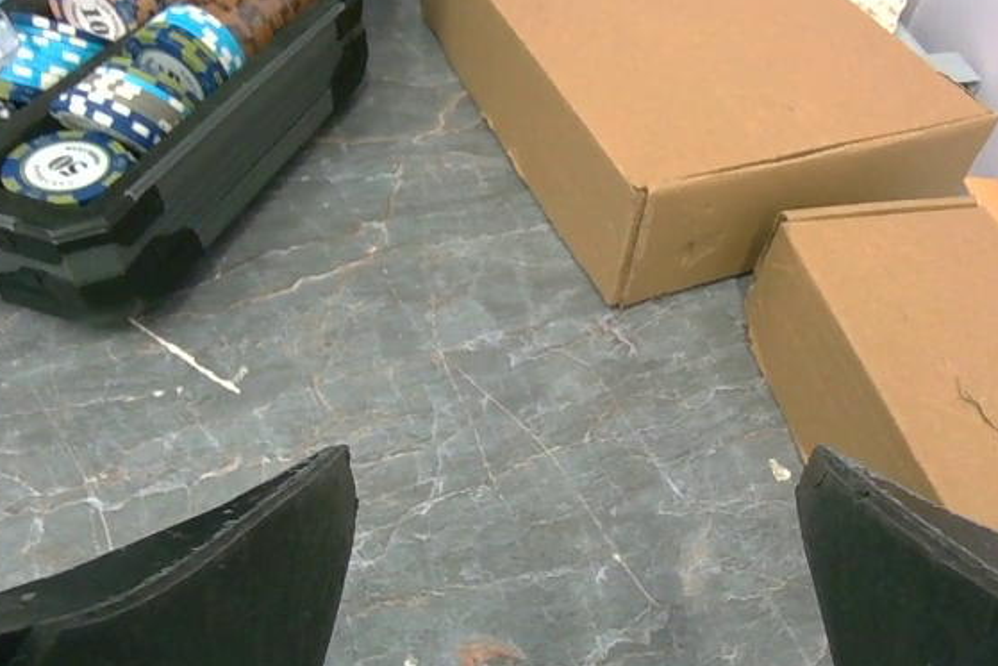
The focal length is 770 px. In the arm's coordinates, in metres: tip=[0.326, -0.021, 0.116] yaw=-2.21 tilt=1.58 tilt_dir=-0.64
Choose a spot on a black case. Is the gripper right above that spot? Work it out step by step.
Black case: pixel (84, 263)
Where the gripper would land: (542, 659)
Error right in the image ≈ -0.158 m
Error up in the image ≈ 0.108 m
Image right, in the arm's axes = (cos(yaw), sin(yaw)) = (cos(-2.21), sin(-2.21)) = (-0.597, -0.803)
Image up, in the arm's axes = (-sin(yaw), cos(yaw)) = (0.803, -0.597)
Move = error right · image right + error up · image up = -0.158 · (-0.597, -0.803) + 0.108 · (0.803, -0.597) = (0.181, 0.062) m
Goal = tip + move = (0.326, -0.021) + (0.181, 0.062) = (0.507, 0.041) m
Length of the move = √(0.181² + 0.062²) = 0.191 m
Lined up (within 0.02 m)? 0.191 ≥ 0.02, so no
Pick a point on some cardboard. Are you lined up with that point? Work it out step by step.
Cardboard: pixel (700, 95)
Where the gripper would land: (542, 659)
Error right in the image ≈ 0.055 m
Error up in the image ≈ 0.211 m
Image right, in the arm's axes = (cos(yaw), sin(yaw)) = (cos(-2.21), sin(-2.21)) = (-0.597, -0.803)
Image up, in the arm's axes = (-sin(yaw), cos(yaw)) = (0.803, -0.597)
Move = error right · image right + error up · image up = 0.055 · (-0.597, -0.803) + 0.211 · (0.803, -0.597) = (0.137, -0.170) m
Goal = tip + move = (0.326, -0.021) + (0.137, -0.170) = (0.463, -0.191) m
Length of the move = √(0.137² + (-0.170)²) = 0.218 m
Lined up (within 0.02 m)? 0.218 ≥ 0.02, so no
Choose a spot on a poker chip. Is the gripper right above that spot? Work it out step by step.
Poker chip: pixel (65, 166)
Where the gripper would land: (542, 659)
Error right in the image ≈ -0.176 m
Error up in the image ≈ 0.147 m
Image right, in the arm's axes = (cos(yaw), sin(yaw)) = (cos(-2.21), sin(-2.21)) = (-0.597, -0.803)
Image up, in the arm's axes = (-sin(yaw), cos(yaw)) = (0.803, -0.597)
Move = error right · image right + error up · image up = -0.176 · (-0.597, -0.803) + 0.147 · (0.803, -0.597) = (0.223, 0.054) m
Goal = tip + move = (0.326, -0.021) + (0.223, 0.054) = (0.549, 0.033) m
Length of the move = √(0.223² + 0.054²) = 0.229 m
Lined up (within 0.02 m)? 0.229 ≥ 0.02, so no
